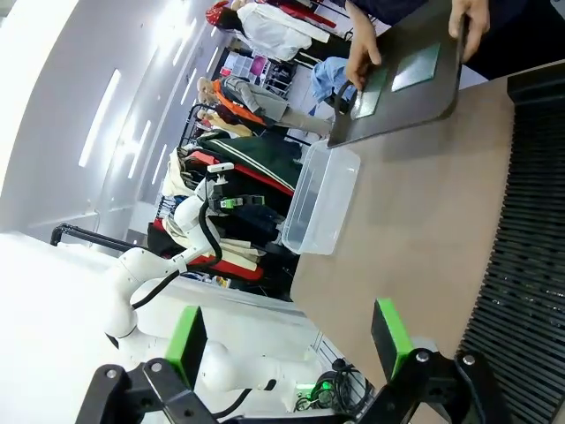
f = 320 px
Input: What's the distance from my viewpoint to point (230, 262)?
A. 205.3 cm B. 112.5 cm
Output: A. 205.3 cm
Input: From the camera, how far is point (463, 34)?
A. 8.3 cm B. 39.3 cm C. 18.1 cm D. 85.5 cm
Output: B. 39.3 cm
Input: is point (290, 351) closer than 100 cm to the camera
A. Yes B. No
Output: B. No
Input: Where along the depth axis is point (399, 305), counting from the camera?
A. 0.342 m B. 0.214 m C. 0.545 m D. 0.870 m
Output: C. 0.545 m
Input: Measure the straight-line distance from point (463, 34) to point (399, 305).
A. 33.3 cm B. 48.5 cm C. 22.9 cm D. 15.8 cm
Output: B. 48.5 cm
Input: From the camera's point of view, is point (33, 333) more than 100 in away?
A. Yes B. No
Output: B. No
